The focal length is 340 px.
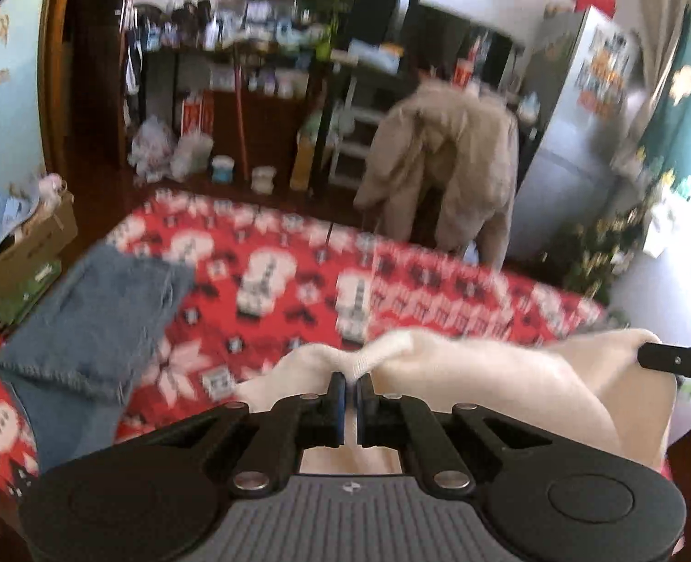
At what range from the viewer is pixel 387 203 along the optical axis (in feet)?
4.070

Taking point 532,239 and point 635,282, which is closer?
point 635,282

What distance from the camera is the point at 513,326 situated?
0.497 meters

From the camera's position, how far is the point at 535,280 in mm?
1626

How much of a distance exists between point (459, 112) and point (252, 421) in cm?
108.8

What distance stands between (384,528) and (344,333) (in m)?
0.372

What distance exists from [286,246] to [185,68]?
209.6 centimetres

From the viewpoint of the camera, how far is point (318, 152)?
1.555m

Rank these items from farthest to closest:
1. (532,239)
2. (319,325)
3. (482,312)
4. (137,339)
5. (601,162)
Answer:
1. (532,239)
2. (601,162)
3. (482,312)
4. (319,325)
5. (137,339)

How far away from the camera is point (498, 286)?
57.6 cm

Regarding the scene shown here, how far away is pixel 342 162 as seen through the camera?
1.904 meters

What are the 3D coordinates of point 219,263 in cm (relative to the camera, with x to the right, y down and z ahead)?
(-17.9, -2.7, 46.2)

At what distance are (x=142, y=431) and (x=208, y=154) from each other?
177.4 cm

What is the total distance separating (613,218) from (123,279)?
5.905 feet

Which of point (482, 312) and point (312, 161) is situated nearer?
point (482, 312)

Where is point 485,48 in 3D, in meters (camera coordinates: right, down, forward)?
(0.783, -1.345, 1.495)

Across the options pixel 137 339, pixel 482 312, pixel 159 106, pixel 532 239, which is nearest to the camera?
pixel 137 339

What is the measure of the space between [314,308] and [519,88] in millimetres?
1895

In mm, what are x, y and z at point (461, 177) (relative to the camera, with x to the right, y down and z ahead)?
(369, -337, 1019)

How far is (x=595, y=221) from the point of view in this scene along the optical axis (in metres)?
1.382

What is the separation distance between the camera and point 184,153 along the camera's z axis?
165.0 centimetres

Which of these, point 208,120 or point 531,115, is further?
point 208,120

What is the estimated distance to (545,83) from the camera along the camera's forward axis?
1.258 metres
